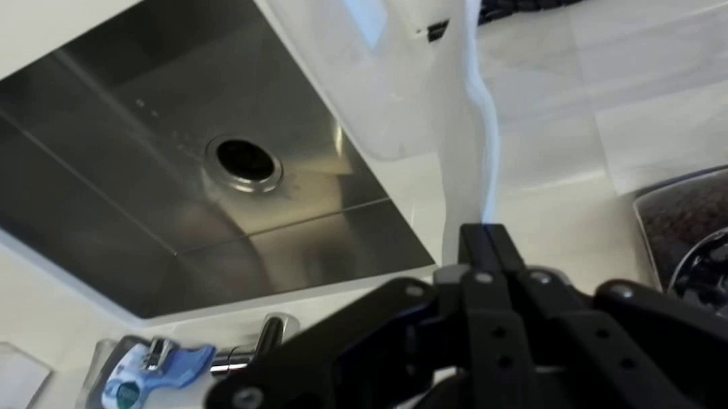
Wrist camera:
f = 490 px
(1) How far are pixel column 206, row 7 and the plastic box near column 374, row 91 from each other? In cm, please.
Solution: 24.9 centimetres.
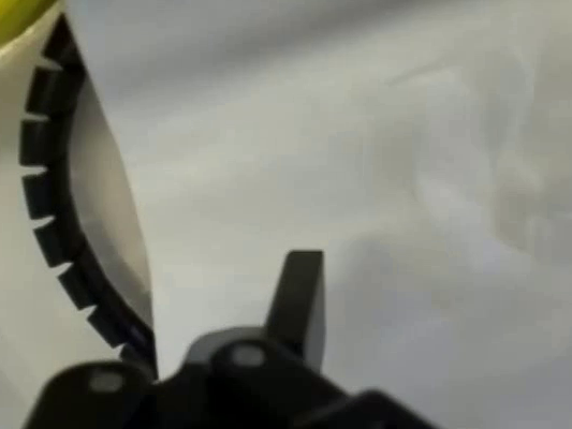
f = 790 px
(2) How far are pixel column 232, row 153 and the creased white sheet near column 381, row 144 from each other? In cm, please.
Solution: 3.4 centimetres.
